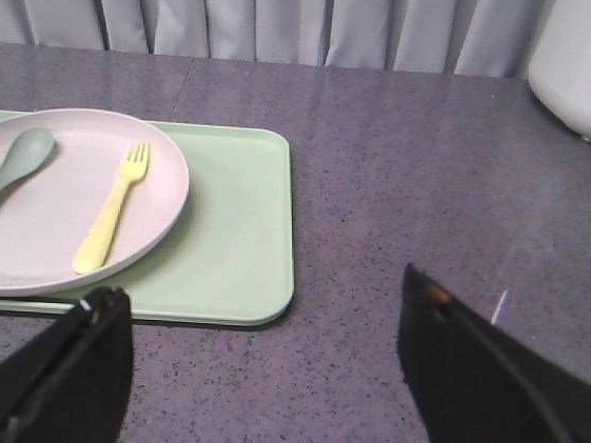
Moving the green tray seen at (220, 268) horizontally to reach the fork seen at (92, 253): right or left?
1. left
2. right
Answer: 1
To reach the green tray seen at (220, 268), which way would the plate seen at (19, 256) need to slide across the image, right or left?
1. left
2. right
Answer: 2
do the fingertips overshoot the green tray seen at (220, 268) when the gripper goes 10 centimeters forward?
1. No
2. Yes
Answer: 1
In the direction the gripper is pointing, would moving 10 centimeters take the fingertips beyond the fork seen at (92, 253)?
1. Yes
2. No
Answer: 2
